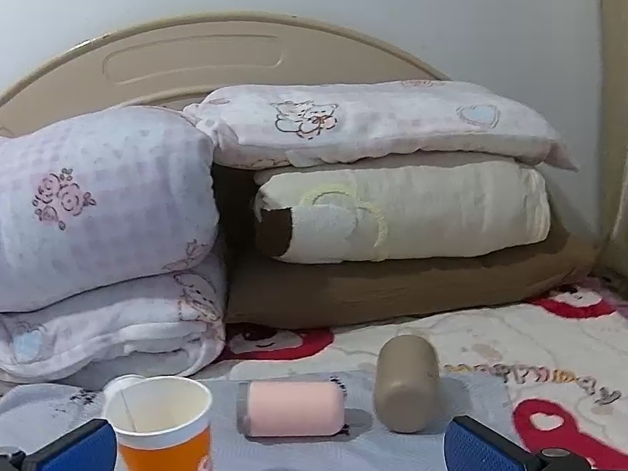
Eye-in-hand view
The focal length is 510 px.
What's the overall length of the pink cup seen at (x=293, y=409)? Answer in a sentence. Answer: Measured along its longest side, the pink cup seen at (x=293, y=409) is about 117 mm.
Along the viewing direction, how far away is the pink cup seen at (x=293, y=409)? Answer in a sentence. Answer: The distance between the lens and the pink cup seen at (x=293, y=409) is 537 mm.
Before I do anything, I need to know how wide the brown cup seen at (x=405, y=384) is. Answer in a sentence. Answer: To fit around the brown cup seen at (x=405, y=384), the fingers should spread 73 mm.
